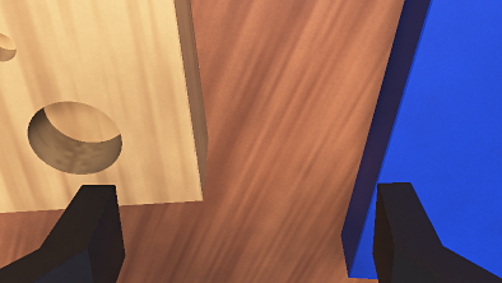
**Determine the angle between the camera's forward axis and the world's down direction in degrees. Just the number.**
38

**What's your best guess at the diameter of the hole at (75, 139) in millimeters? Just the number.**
27

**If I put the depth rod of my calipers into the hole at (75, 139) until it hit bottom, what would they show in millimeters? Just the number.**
16

